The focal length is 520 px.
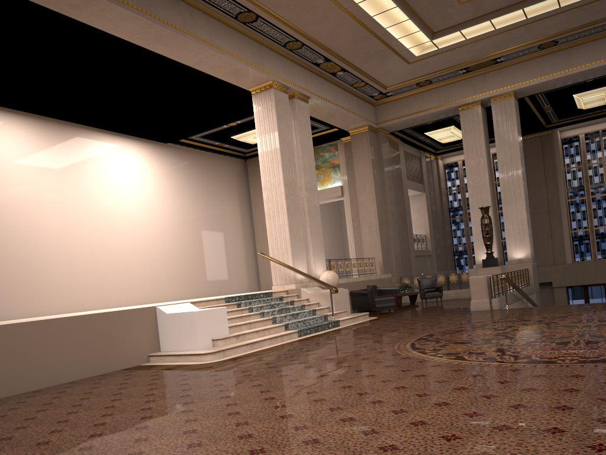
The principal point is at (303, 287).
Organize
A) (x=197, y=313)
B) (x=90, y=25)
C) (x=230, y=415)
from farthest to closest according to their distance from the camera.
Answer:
(x=90, y=25), (x=197, y=313), (x=230, y=415)

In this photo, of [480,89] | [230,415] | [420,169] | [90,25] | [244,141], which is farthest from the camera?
[420,169]

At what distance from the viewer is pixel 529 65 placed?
52.3ft

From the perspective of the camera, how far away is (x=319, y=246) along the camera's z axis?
14.7 meters

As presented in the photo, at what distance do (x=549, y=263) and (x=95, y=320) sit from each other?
64.7 ft

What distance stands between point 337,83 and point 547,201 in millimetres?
11303

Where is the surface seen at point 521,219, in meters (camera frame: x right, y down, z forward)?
(6.92, -2.15, 16.50)

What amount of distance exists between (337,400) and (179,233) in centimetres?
1440

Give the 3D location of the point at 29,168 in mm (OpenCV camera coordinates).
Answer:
(-7169, -3110, 13656)

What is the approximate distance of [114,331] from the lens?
8.52 metres

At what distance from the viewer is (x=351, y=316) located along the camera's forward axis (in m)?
12.7

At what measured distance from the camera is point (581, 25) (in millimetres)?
14370

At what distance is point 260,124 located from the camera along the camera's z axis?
13771 mm

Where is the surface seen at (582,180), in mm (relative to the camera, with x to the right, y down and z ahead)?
(11762, -4481, 21979)

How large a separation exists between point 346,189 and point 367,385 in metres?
15.3

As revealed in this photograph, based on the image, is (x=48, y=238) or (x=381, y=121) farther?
(x=381, y=121)

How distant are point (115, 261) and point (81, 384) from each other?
29.2 ft

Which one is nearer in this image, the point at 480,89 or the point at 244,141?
the point at 480,89

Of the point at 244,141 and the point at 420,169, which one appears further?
the point at 420,169

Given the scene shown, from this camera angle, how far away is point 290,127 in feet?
45.9

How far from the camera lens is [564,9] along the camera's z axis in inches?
524

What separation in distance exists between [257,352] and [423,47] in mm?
10590

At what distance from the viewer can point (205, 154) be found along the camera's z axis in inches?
766
